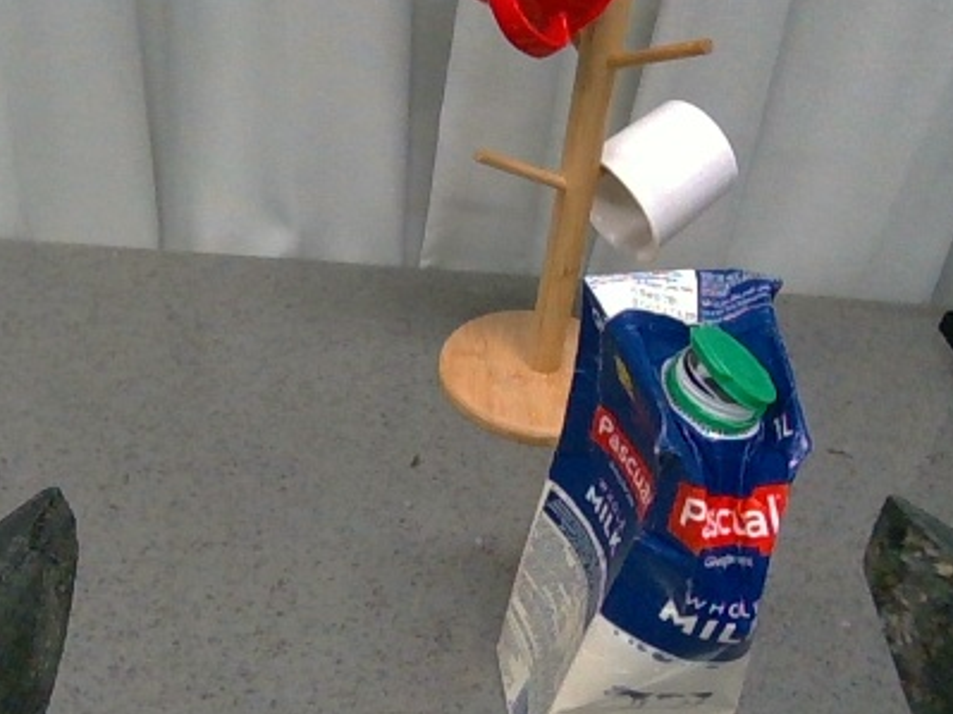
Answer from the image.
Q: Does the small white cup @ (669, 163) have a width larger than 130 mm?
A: No.
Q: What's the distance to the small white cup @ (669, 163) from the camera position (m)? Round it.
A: About 0.51 m.
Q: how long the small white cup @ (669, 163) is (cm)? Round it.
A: About 9 cm.
